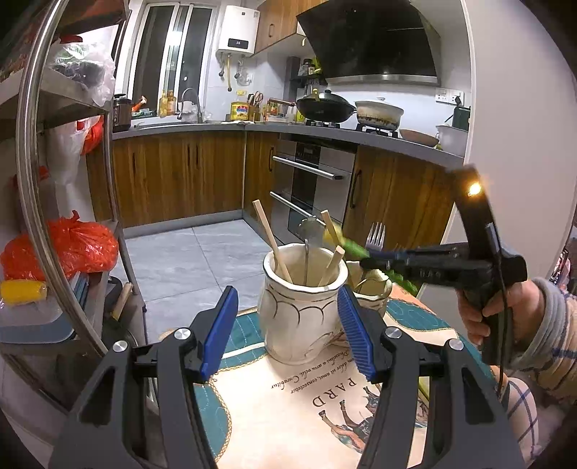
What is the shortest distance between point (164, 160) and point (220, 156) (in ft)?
1.339

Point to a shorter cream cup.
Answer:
(373,292)

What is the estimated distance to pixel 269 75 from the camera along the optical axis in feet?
5.326

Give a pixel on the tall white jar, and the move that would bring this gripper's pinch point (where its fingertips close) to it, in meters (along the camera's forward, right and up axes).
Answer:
(302, 307), offset (0.066, 0.016, -0.030)

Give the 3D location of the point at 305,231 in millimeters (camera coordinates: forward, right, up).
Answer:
(246, 22, 6)

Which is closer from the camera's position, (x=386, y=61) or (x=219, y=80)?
(x=386, y=61)

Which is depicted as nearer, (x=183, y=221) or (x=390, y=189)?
(x=390, y=189)

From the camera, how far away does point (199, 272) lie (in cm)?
118.5

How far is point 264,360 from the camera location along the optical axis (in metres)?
0.247

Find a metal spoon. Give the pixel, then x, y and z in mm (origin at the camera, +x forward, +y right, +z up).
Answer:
(311, 231), at (245, 29, 6)

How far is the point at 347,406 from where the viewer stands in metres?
0.193

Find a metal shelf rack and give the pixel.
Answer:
(36, 202)

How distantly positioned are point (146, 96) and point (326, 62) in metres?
1.586

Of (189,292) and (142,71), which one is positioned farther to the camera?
(142,71)

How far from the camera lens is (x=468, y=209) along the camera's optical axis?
132 mm

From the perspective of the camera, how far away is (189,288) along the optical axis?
1.050 m

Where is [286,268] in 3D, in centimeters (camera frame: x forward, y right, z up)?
(24.9, 0.1, -3.5)

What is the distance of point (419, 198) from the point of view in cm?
57.3

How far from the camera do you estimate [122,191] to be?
1.206 metres

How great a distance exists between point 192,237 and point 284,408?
4.897ft

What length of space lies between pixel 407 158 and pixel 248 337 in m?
0.643

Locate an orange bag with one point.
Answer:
(72, 245)

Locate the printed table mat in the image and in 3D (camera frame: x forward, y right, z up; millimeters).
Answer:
(289,408), at (190, 4, -188)
